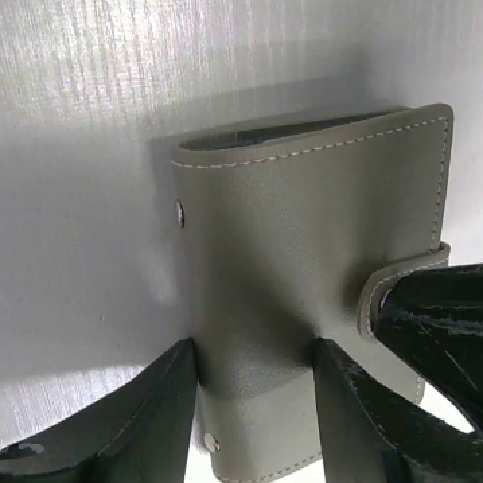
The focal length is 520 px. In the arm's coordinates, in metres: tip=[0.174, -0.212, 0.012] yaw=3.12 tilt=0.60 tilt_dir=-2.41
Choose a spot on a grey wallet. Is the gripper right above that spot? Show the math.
Grey wallet: pixel (295, 228)
Where the gripper would land: (239, 357)
Gap right in the picture ≈ 0.012 m
Gap up in the picture ≈ 0.039 m
Picture right, in the arm's axes = (cos(yaw), sin(yaw)) = (cos(3.12), sin(3.12)) = (-1.000, 0.022)
Picture up, in the arm's axes = (-sin(yaw), cos(yaw)) = (-0.022, -1.000)
Move = gap right × picture right + gap up × picture up = 0.012 × (-1.000, 0.022) + 0.039 × (-0.022, -1.000) = (-0.013, -0.039) m
Goal = tip + move = (0.174, -0.212) + (-0.013, -0.039) = (0.161, -0.251) m
Distance to move = √((-0.013)² + (-0.039)²) = 0.041 m
Lined up (within 0.02 m)? 0.041 ≥ 0.02, so no
